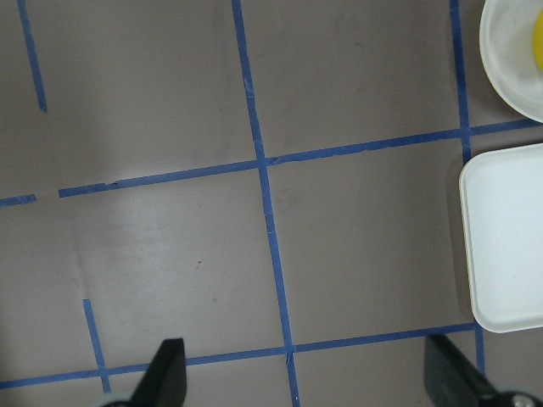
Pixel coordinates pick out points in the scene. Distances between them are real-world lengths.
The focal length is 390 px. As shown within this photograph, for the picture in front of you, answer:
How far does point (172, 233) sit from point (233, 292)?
105mm

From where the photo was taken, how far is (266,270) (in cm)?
49.0

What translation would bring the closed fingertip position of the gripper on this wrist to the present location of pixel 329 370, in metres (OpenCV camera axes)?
(0.061, 0.157, 0.349)

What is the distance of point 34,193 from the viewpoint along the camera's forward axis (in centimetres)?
48.2

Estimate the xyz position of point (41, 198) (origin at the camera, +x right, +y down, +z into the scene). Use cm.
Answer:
(-28.5, -0.6, 48.3)

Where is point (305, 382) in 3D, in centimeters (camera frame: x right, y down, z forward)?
(4.1, 23.3, 51.3)

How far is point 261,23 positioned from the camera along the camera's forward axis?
0.442m

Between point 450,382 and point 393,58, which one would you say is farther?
point 393,58

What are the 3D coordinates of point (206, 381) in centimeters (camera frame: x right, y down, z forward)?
(-8.7, 23.4, 51.7)

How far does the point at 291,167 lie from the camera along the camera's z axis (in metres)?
0.468

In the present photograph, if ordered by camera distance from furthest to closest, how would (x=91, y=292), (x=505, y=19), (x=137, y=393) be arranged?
(x=91, y=292) → (x=505, y=19) → (x=137, y=393)

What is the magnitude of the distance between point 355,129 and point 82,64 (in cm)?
32.5

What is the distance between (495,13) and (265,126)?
27.9 cm

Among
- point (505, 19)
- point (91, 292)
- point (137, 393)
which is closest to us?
point (137, 393)

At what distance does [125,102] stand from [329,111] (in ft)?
0.779

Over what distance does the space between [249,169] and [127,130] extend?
15.0cm

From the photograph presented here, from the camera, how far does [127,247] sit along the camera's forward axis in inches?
19.29

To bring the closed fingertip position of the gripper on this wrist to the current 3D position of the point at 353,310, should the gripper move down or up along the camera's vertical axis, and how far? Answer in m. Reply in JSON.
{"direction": "down", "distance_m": 0.077}

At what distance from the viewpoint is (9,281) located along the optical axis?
503mm

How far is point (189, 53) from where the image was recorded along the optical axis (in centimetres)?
45.0

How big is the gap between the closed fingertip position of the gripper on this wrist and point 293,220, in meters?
0.320

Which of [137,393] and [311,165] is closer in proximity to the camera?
[137,393]

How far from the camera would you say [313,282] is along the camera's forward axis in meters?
0.490

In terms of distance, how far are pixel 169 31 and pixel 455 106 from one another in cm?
33.6

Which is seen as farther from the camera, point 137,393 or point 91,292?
point 91,292

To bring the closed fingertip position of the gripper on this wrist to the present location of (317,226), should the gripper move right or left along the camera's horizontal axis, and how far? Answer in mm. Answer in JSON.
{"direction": "right", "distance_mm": 42}

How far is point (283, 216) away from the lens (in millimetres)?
478
